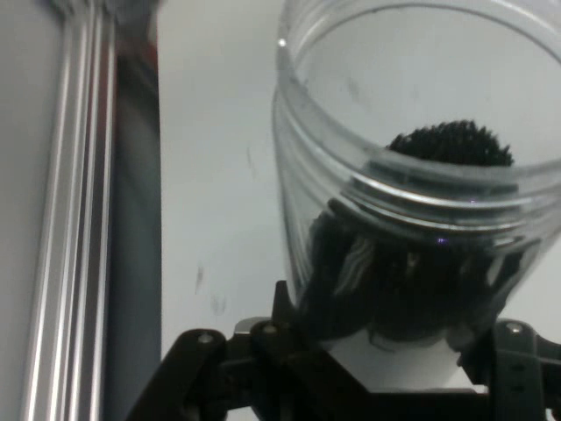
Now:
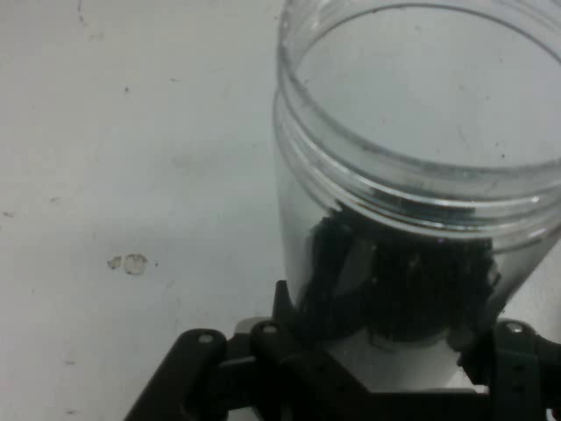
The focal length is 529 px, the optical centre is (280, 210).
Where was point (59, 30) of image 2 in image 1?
[241, 183]
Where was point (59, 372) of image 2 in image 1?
out of view
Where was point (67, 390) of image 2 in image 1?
out of view
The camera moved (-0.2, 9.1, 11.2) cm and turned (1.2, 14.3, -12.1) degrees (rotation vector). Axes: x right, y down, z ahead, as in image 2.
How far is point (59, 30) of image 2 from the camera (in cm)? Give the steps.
Match in image 1: (241, 183)
Lens distortion: small
Corrected for the turn = (241, 183) rotated by (-1.2, -14.3, 12.1) degrees = (110, 171)
Disparity in y = 171 - 30 = 141 px
Pixels from centre = 171 - 210 = -39 px
Depth = (focal length * move down - pixels from centre * move ahead) / disparity = (529 * 9.1 - (-39) * 11.2) / 141 = (4813.9 - (-436.8)) / 141 = 5250.7 / 141 = 37.2 cm
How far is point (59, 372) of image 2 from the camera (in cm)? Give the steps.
Match in image 1: out of view, so can't triangulate
Depth by eye ~ 25.0 cm
